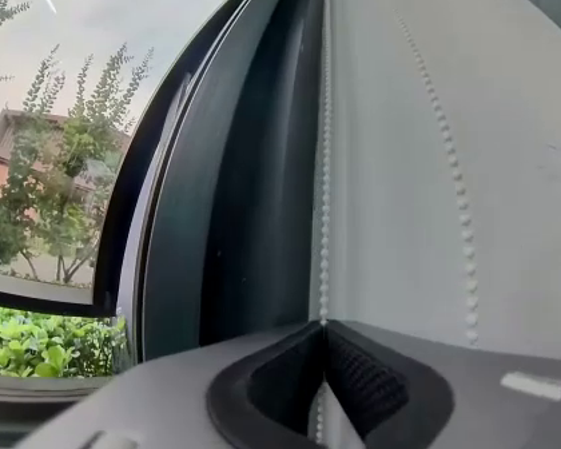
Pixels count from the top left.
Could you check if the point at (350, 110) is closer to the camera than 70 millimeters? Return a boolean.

False

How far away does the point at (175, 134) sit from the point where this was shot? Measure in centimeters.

Estimated at 10.4 centimeters.

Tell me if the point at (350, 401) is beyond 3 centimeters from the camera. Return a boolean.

True

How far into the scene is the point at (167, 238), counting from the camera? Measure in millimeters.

I'd estimate 117 millimeters.

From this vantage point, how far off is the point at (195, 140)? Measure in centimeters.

11.0 centimeters, roughly.

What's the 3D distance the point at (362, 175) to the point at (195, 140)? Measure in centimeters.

It comes to 10.6 centimeters.

